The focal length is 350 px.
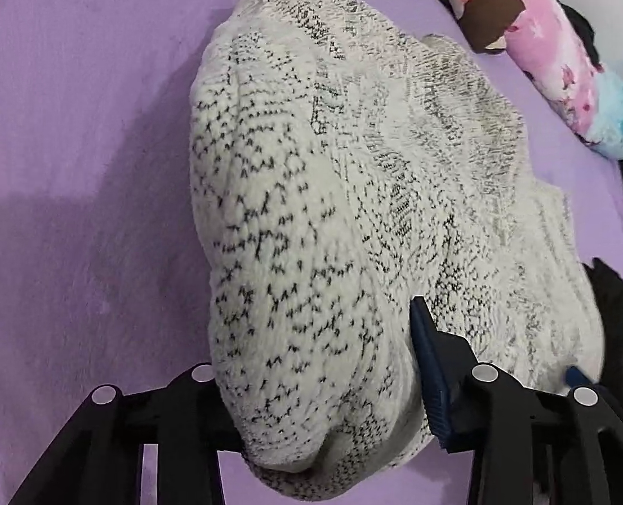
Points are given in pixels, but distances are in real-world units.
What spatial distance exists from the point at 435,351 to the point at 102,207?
0.180 metres

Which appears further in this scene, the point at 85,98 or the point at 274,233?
the point at 85,98

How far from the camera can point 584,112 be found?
2.482 feet

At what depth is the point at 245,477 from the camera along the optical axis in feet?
0.583

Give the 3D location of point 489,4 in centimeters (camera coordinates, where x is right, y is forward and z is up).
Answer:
(32.7, 46.1, 47.0)

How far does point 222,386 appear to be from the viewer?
7.0cm

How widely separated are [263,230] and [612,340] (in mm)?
546

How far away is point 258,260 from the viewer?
0.213 ft

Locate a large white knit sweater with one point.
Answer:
(350, 154)

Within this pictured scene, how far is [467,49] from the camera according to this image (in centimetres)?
49.1

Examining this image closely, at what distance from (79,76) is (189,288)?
158mm

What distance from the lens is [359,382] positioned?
7.7cm

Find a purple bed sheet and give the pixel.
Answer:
(40, 143)

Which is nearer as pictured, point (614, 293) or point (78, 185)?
point (78, 185)

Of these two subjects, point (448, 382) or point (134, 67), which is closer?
point (448, 382)

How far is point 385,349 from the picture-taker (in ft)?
0.260

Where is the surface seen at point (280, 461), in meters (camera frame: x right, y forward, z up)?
(-0.009, 0.076, -0.053)

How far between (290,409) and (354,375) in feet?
0.055

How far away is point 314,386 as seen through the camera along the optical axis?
2.78 inches
